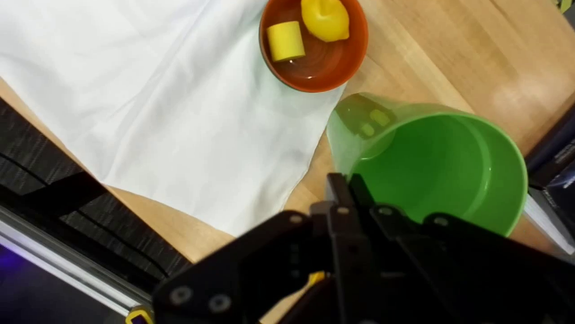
Placing cropped thumbnails of the yellow block @ column 284, row 34 and the green cup side by side in their original left-to-right order, which would be at the left end, the green cup or the yellow block @ column 284, row 34? the yellow block
Shove the green cup toward the yellow block @ column 284, row 34: does it go left or right in this picture? left
Treating the image as a 2D array with row 0 at the bottom, is the yellow block @ column 284, row 34 in a higher-numbered row than the green cup? yes
Suppose a leash fixed at the camera lets a toy go as far as the green cup at most. Could the toy get to the lemon? no
